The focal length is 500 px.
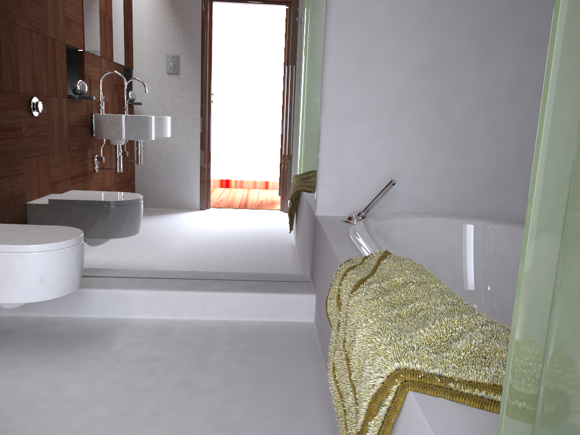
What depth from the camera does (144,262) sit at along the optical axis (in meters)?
2.33

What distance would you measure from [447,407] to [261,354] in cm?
121

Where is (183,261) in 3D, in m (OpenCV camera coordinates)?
(-0.50, 0.20, 2.33)

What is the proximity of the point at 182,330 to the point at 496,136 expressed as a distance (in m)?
1.65

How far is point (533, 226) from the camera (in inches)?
20.7

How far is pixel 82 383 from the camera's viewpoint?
1658mm

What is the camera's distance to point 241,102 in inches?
86.9

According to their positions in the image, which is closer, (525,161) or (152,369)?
(152,369)

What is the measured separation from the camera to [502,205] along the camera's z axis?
2380mm

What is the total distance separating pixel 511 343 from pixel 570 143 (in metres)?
0.22

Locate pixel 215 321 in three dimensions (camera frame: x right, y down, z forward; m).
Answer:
(-0.33, 0.46, 2.20)

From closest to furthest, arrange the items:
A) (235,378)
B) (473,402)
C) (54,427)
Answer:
(473,402), (54,427), (235,378)

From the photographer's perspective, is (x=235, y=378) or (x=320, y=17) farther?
(x=320, y=17)

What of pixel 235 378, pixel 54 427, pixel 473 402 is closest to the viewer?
pixel 473 402

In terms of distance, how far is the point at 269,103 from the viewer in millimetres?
2215

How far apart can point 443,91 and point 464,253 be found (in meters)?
0.73

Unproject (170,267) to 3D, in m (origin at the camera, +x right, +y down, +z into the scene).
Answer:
(-0.56, 0.23, 2.34)

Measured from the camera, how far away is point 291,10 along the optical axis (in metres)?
2.14

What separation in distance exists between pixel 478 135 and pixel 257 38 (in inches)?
42.8

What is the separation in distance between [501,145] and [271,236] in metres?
1.15

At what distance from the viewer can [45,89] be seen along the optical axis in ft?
7.08

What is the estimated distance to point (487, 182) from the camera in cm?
235

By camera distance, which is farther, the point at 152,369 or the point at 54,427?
the point at 152,369
